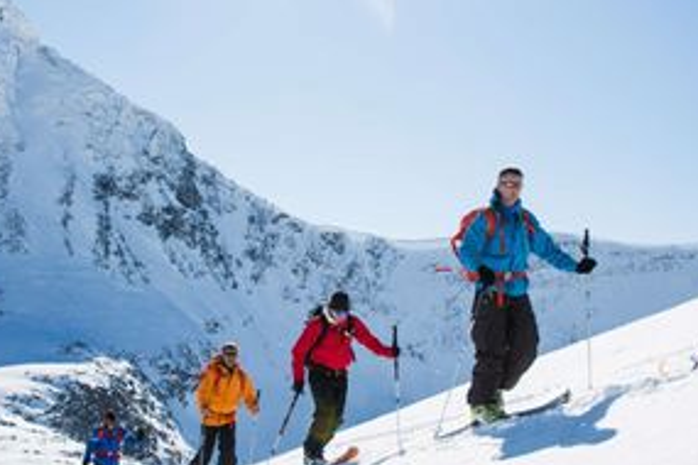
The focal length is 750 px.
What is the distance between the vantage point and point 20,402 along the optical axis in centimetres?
4003

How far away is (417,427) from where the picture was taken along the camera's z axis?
1101 cm

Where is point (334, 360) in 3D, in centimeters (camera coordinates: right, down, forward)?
(-17, 150, 919)

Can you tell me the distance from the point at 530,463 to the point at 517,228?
2.80 metres

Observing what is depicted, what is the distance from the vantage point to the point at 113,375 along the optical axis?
184 ft

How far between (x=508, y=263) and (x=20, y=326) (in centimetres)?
7228

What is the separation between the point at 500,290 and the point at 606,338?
10204 millimetres

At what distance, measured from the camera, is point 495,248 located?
24.4 ft

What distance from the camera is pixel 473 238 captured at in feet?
24.5

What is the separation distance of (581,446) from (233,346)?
19.4 feet

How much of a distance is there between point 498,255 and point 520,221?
1.42ft

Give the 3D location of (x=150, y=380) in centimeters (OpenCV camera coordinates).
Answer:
(-2112, 1546, 8224)

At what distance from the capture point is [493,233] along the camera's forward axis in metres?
7.43

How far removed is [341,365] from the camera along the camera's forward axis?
365 inches

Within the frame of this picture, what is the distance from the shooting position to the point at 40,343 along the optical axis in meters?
69.1

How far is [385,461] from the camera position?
744 cm

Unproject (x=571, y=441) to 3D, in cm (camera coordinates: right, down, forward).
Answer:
(156, 144, 548)
